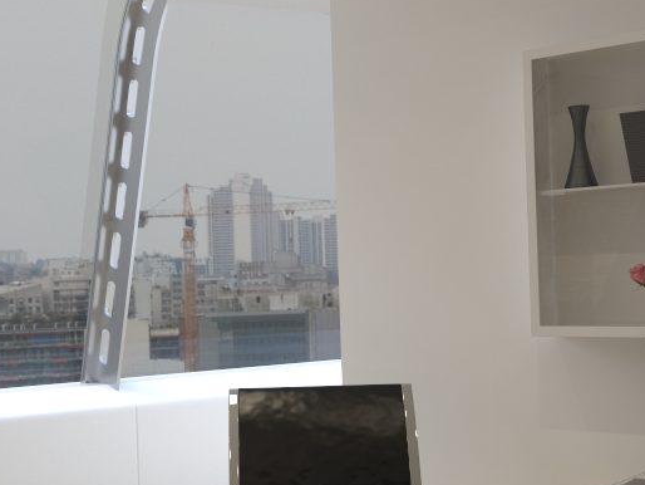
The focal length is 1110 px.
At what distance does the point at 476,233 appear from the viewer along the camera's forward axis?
3.96 meters

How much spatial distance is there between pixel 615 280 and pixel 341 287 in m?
1.17

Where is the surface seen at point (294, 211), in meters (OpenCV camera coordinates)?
(-0.19, -0.20, 7.38)

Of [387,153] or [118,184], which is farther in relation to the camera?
[118,184]

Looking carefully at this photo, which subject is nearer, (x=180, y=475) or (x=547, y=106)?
(x=547, y=106)

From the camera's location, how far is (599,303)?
138 inches

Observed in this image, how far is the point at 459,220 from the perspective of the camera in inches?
158

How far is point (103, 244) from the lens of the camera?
6502 mm

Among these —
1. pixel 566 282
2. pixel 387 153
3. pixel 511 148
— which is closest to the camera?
pixel 566 282

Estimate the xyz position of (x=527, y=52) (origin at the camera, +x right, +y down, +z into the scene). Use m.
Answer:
(0.66, -0.61, 3.66)

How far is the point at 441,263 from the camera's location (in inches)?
159

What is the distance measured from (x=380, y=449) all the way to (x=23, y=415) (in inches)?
113

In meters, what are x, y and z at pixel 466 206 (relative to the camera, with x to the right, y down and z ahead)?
(0.51, -0.13, 3.99)

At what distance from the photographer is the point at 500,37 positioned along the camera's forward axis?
3.91 meters

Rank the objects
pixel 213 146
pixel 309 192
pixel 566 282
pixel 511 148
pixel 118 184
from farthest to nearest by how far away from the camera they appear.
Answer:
pixel 309 192 > pixel 213 146 > pixel 118 184 > pixel 511 148 > pixel 566 282

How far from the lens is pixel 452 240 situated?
402cm

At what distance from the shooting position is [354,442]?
3.67 meters

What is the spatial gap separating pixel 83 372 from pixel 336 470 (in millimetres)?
3376

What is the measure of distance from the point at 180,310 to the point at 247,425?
3.37m

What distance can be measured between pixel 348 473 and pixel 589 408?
818mm

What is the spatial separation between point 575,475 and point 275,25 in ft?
13.0

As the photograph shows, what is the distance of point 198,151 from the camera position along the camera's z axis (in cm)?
680

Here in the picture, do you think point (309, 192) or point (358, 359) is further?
point (309, 192)
